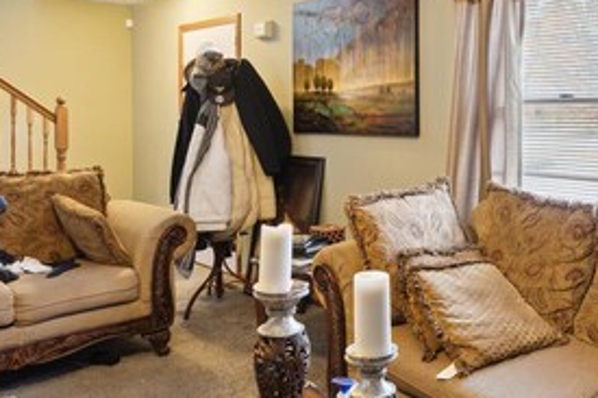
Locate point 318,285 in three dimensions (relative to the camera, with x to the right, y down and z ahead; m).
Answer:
(0.10, 0.34, 2.61)

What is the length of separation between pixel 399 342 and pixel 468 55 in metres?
1.50

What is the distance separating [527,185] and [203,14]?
346 centimetres

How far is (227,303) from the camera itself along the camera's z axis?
4600 millimetres

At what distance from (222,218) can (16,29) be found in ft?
10.6

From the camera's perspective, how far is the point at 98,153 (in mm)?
6682

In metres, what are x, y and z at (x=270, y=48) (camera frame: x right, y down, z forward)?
(-0.19, -1.13, 4.69)

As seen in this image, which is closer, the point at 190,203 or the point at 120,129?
the point at 190,203

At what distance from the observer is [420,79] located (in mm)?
3463

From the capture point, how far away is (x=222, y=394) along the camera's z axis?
312 cm

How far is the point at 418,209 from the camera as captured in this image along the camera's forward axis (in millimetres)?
2649

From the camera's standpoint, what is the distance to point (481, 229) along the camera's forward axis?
263 cm

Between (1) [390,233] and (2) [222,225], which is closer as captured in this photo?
(1) [390,233]

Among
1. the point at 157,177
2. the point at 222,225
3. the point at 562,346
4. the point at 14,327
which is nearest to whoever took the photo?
the point at 562,346

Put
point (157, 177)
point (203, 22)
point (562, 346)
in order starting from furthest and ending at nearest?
point (157, 177), point (203, 22), point (562, 346)

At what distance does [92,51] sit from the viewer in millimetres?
6533

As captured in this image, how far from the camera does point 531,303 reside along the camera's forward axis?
2.34 meters

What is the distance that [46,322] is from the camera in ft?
11.2

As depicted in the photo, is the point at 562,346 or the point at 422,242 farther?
the point at 422,242

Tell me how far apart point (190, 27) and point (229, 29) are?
62 cm

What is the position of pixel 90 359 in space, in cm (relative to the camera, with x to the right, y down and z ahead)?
(-104, 81, 372)

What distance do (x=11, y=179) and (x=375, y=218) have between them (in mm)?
2391

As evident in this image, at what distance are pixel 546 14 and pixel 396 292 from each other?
1555 millimetres
